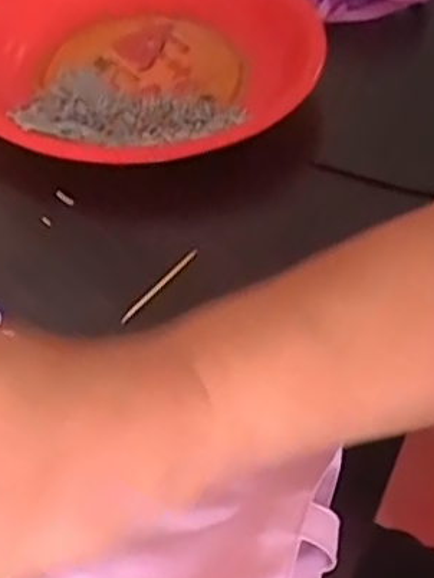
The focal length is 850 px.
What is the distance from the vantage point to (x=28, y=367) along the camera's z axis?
180mm

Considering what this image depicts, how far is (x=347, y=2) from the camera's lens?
2.054 ft

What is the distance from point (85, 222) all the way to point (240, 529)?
221 millimetres

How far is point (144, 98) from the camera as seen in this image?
1.769 ft

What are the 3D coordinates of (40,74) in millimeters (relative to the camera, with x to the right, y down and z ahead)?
(-110, -135, 563)

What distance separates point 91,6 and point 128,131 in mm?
118

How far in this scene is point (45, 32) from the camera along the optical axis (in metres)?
0.567

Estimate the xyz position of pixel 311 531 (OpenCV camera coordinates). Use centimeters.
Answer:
(3.5, 9.0, 30.5)

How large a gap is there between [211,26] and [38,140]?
0.552ft

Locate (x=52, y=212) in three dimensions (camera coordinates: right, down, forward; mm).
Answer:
(-89, -41, 481)

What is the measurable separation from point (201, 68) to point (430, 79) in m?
0.725

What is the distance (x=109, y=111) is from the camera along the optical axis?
0.534 metres

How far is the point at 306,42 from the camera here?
21.43 inches

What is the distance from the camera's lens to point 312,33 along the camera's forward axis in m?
0.548

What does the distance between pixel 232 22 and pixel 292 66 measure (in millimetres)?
70

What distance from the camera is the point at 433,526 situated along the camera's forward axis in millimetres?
1145

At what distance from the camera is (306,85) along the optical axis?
51.6cm

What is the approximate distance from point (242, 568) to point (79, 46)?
15.24 inches
